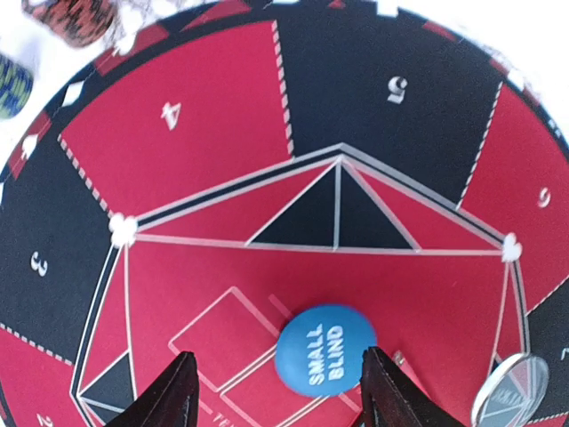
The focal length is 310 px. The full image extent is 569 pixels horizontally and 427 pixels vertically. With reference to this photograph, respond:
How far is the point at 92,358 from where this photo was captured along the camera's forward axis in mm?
136

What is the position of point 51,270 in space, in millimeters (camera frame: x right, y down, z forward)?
(-127, 33, 138)

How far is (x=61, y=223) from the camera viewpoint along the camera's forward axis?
0.457 ft

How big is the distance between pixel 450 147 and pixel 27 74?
0.26m

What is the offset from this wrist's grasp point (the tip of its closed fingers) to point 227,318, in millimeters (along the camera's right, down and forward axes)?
(-25, -2, 44)

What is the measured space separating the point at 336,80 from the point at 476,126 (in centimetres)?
8.3

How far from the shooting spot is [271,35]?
14.3 centimetres

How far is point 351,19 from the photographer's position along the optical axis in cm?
14.4

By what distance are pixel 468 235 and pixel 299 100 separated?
111 millimetres

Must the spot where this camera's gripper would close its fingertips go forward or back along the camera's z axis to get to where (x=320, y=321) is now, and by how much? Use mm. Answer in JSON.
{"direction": "forward", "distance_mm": 41}

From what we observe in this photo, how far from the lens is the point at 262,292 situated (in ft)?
0.45

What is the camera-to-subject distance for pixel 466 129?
141 millimetres

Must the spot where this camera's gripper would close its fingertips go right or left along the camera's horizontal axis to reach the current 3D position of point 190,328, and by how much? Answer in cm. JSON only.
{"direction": "left", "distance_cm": 4.3}

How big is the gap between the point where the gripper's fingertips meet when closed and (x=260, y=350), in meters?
0.05

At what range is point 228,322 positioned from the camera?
0.14 m

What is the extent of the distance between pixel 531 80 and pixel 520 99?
1.08 inches

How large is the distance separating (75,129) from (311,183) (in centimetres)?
13.2

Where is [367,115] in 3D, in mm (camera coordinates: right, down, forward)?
(44, -47, 141)

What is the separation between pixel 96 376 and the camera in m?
0.14

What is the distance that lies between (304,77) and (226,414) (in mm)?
177

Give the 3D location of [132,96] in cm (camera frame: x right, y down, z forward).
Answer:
(-7.7, -6.0, 14.2)

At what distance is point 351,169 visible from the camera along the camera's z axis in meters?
0.14
